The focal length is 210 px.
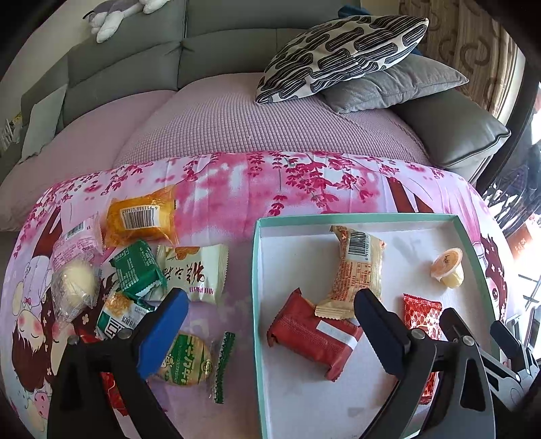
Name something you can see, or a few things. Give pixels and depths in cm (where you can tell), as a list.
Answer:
- patterned pillow (338, 57)
- dark red packet (314, 337): 14.1 cm
- grey cushion (395, 84): 30.9 cm
- orange packet (142, 216): 18.5 cm
- green packet (136, 270): 15.8 cm
- plush toy (114, 13)

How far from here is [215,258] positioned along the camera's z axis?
186 millimetres

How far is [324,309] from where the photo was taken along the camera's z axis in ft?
0.497

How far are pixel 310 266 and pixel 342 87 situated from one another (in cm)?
39.5

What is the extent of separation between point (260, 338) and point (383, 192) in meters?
0.243

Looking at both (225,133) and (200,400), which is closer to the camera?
(200,400)

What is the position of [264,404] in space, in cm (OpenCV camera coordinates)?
(-0.4, 14.3, 12.9)

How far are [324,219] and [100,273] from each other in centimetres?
25.8

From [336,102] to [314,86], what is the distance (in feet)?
0.192

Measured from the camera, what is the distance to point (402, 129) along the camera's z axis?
1.200ft

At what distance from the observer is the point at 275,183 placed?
262 millimetres

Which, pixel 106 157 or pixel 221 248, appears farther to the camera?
pixel 106 157

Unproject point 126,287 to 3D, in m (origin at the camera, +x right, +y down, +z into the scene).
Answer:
(-0.122, 0.047, 0.143)

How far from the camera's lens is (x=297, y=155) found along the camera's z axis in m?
0.294

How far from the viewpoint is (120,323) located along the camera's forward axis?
140mm

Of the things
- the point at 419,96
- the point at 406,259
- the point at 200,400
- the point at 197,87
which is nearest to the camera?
the point at 200,400

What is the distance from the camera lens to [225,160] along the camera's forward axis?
0.287 m

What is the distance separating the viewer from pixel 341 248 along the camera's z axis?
0.180 m
